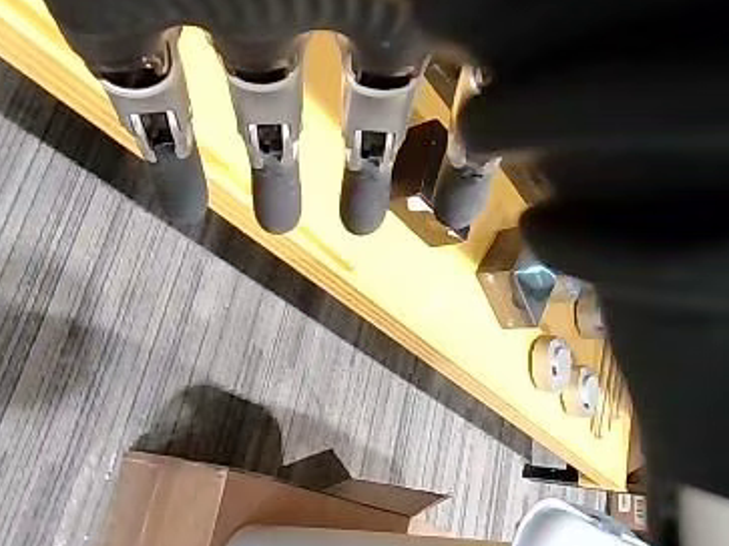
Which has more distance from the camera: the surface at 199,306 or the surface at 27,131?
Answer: surface at 199,306
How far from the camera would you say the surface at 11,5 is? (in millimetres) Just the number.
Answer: 420
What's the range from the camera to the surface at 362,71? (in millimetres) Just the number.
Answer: 119
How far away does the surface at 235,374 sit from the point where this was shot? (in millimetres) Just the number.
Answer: 718
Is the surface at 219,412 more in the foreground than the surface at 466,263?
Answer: yes
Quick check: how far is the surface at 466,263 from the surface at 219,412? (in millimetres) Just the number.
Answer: 377
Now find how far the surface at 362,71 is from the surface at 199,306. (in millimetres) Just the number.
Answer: 601
